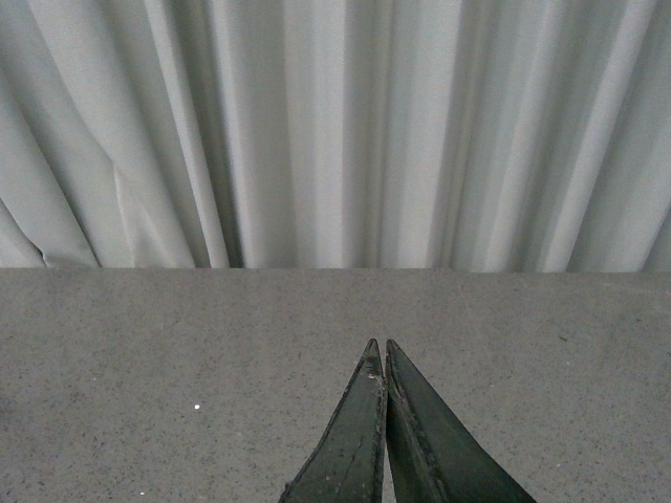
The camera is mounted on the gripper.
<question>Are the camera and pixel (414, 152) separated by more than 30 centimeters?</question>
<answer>yes</answer>
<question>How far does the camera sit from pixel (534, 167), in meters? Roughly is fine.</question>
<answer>0.59 meters</answer>
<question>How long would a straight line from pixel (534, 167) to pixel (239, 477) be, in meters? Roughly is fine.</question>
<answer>0.54 meters</answer>
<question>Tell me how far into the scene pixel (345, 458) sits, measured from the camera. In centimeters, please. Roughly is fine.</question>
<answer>6 centimeters</answer>
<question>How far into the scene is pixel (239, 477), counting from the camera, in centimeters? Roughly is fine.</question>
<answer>36 centimeters</answer>
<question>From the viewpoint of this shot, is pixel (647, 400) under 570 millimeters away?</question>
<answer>yes</answer>
